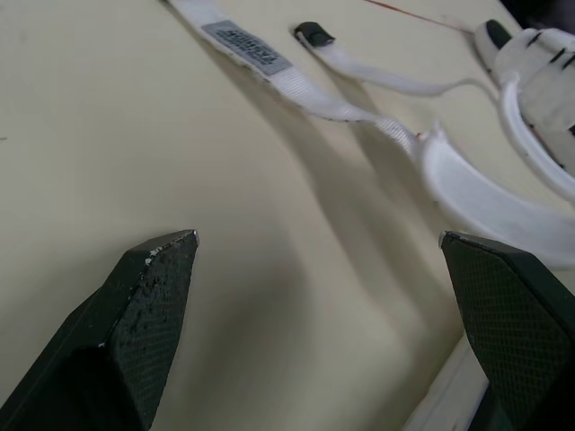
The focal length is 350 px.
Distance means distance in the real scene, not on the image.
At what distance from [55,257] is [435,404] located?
4.49 inches

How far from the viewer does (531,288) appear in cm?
6.4

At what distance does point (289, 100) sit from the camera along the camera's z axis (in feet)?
0.495

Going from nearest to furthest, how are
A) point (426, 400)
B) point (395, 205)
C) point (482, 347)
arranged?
point (482, 347) → point (426, 400) → point (395, 205)

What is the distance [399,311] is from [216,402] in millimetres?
73

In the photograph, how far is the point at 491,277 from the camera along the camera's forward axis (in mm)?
75

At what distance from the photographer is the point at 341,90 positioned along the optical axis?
19.1 cm

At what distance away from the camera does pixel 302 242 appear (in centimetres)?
12.2

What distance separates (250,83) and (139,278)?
108 millimetres

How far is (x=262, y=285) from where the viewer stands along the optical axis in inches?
4.16

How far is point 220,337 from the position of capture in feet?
0.304

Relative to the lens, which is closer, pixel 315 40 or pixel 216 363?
pixel 216 363

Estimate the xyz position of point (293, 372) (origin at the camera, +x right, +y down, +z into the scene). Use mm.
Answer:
(1, 43, 97)

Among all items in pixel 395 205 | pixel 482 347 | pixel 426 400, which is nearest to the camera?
pixel 482 347

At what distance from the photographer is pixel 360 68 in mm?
200

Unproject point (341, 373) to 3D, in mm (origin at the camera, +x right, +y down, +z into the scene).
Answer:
(16, 47, 105)

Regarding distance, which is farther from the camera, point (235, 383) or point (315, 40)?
point (315, 40)

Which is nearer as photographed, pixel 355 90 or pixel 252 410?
pixel 252 410

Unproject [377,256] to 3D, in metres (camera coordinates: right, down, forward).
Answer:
(0.034, 0.016, 0.137)

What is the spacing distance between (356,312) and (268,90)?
0.098 metres

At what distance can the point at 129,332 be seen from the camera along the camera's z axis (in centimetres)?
6.1

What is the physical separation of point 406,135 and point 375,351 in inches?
3.68

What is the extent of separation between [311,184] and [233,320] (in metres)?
0.062
